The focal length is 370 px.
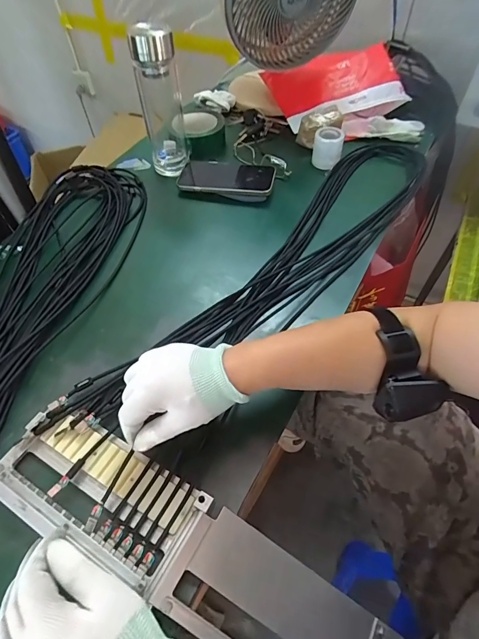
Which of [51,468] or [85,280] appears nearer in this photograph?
[51,468]

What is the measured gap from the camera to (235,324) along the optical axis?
17.88 inches

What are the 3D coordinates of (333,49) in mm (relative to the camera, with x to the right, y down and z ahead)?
(187, -538, 732)

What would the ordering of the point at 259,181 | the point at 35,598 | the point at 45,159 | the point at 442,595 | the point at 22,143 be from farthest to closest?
the point at 22,143 → the point at 45,159 → the point at 259,181 → the point at 442,595 → the point at 35,598

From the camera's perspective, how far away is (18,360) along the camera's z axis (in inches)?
16.91

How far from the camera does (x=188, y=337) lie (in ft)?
1.449

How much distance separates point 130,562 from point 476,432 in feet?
1.259

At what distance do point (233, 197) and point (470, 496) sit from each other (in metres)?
0.510

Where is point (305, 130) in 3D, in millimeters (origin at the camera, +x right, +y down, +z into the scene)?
(119, -341, 660)

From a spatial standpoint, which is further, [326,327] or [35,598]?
[326,327]

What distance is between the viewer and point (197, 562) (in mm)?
308

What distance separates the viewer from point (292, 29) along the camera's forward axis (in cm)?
64.6

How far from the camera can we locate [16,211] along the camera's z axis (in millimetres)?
574

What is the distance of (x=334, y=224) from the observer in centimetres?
74.1

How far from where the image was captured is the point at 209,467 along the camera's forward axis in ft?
1.168

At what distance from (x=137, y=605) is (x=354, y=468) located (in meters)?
0.276

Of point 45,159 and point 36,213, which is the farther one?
point 45,159

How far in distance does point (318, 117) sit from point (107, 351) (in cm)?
53.8

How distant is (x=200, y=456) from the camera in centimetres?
35.9

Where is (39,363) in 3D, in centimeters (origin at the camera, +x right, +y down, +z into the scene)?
(-23.6, 5.1, 43.2)

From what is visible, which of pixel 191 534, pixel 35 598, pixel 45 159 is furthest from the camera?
pixel 45 159

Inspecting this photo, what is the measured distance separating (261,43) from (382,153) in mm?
299

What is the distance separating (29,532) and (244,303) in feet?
1.050
